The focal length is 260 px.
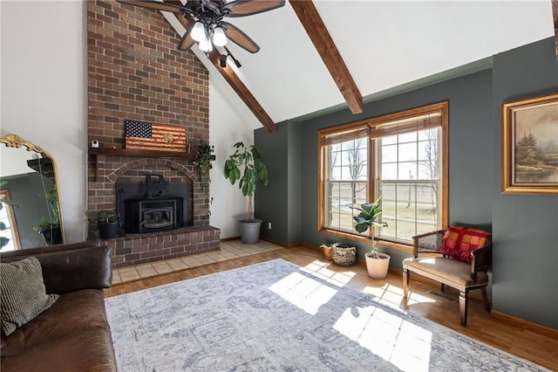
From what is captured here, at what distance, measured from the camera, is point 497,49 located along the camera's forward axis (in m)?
2.35

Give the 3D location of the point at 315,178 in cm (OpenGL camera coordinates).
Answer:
(66, 14, -476)

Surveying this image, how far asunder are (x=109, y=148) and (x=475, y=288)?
500 centimetres

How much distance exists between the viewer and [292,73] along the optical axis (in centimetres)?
387

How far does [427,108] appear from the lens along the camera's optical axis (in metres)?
3.18

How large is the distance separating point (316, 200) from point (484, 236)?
8.41 feet

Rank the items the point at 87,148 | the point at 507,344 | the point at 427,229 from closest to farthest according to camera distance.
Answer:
the point at 507,344 < the point at 427,229 < the point at 87,148

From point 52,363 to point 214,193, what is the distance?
418cm

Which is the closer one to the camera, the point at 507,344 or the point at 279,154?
the point at 507,344

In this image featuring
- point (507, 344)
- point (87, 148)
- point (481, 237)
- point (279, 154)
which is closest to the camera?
point (507, 344)

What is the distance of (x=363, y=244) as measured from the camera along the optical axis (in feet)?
13.0

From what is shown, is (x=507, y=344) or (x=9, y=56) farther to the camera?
(x=9, y=56)

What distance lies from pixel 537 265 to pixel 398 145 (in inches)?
75.9

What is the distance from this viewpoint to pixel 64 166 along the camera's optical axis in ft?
12.9

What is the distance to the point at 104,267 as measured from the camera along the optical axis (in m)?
2.10

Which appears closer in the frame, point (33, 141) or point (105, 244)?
point (105, 244)

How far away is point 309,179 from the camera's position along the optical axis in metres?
4.87

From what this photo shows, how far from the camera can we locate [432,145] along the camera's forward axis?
128 inches

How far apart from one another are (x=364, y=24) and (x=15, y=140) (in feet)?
15.0

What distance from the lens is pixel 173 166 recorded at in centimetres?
466

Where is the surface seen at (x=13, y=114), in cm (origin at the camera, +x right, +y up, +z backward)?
(-365, 98, -358)

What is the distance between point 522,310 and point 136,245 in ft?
15.2

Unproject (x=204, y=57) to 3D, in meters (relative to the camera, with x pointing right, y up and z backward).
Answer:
(-1.37, 2.36, -4.79)
